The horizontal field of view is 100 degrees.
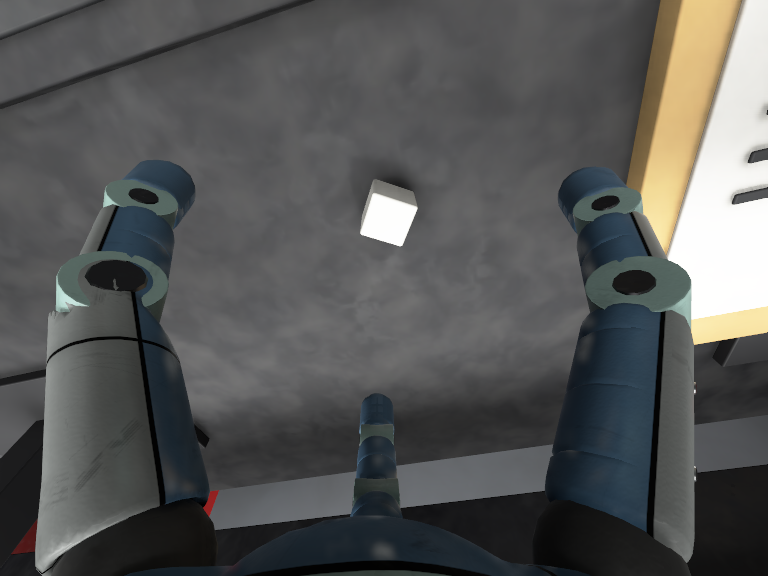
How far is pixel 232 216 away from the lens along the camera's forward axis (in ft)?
0.872

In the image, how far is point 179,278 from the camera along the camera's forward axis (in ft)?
0.986

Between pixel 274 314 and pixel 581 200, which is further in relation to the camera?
pixel 274 314

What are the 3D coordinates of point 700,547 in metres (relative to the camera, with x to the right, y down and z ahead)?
(0.351, 0.287, 0.356)

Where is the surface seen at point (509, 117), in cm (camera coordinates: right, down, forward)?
(8.8, -12.0, 22.6)

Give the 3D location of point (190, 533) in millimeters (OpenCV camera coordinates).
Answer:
(-27, 34, 44)

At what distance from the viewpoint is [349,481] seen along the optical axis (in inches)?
77.51

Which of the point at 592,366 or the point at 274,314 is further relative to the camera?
the point at 274,314

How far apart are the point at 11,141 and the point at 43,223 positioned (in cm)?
6.5

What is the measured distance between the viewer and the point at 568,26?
0.647ft

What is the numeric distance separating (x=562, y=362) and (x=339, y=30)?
15.10 inches

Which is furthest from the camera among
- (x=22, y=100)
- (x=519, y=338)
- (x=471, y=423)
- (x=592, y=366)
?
(x=471, y=423)

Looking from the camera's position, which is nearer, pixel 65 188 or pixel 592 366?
pixel 592 366

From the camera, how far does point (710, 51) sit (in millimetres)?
189

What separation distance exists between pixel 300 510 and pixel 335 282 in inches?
83.68

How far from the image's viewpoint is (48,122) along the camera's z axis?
224 millimetres

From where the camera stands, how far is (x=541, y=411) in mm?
431

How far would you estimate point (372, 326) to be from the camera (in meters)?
0.338

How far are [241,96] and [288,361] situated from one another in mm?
262

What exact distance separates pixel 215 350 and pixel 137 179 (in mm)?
307

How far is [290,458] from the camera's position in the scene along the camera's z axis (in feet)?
1.623

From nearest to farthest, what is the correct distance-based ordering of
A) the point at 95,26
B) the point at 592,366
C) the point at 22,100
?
1. the point at 592,366
2. the point at 95,26
3. the point at 22,100

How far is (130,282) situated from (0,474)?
0.493 m
